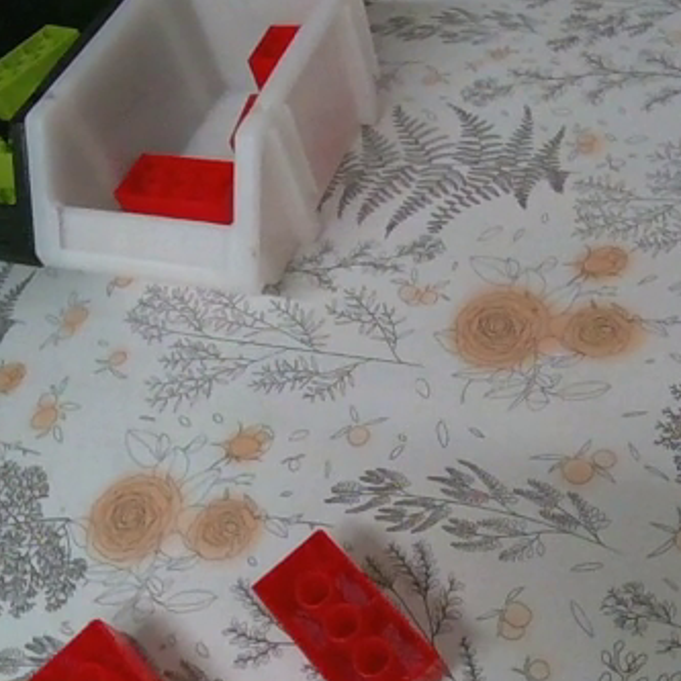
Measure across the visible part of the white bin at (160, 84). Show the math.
Physical size ≈ 17.4 cm
Opposite edges: (25, 121), (371, 121)
Size in pixels = 371 - 25 = 346 px
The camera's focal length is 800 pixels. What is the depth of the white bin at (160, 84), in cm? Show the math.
Depth = focal length · physical size / size in pixels = 800 · 17.4 / 346 = 40.2 cm
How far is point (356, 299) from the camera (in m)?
0.37
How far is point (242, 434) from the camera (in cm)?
34.0
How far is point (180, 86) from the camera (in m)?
0.44
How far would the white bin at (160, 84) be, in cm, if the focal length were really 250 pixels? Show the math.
Depth = focal length · physical size / size in pixels = 250 · 17.4 / 346 = 12.6 cm
